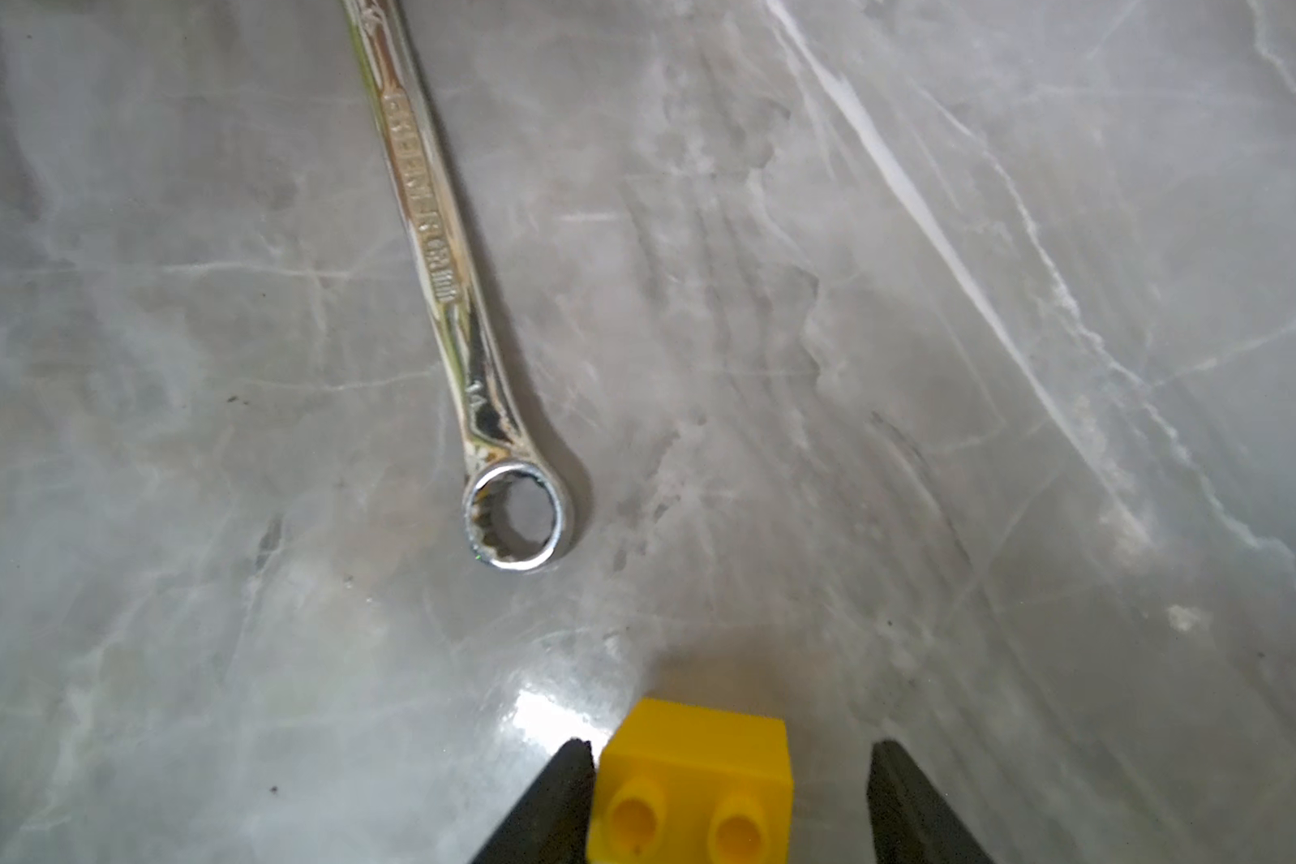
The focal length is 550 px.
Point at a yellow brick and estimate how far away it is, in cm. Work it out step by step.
Pixel: (693, 797)
Edge pixels: (594, 799), (789, 831)
Size in the image = √((789 − 594)² + (831 − 799)²) = 198 px
Real size ≈ 3.1 cm
Depth = focal length × real size / size in the image = 550 × 3.1 / 198 = 8.6 cm
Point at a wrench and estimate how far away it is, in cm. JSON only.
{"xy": [503, 459], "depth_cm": 11.5}
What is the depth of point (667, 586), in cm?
12.0
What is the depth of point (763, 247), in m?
0.128
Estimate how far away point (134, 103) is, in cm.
14.2
